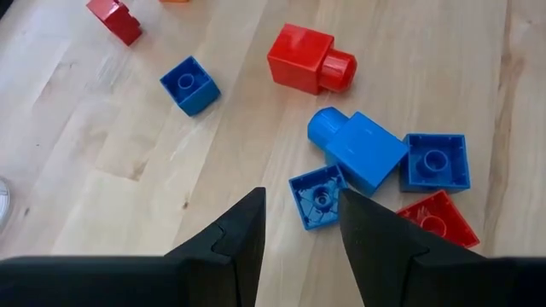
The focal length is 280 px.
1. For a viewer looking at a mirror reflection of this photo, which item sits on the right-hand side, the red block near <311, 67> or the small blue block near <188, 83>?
the small blue block
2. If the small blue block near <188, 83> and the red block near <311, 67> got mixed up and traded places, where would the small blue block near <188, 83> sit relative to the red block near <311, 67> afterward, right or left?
right
